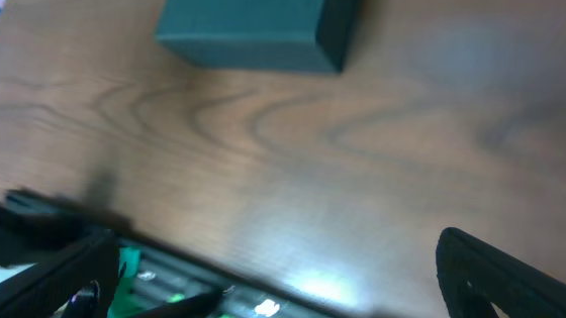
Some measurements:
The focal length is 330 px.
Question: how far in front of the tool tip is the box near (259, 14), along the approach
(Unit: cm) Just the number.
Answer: 25.3

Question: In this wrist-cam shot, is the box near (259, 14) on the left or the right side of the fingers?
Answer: left

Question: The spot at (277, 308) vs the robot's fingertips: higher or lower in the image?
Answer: lower

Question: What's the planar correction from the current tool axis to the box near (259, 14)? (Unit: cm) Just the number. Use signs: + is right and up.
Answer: [-1.5, 4.6]

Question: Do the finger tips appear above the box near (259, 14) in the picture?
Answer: no

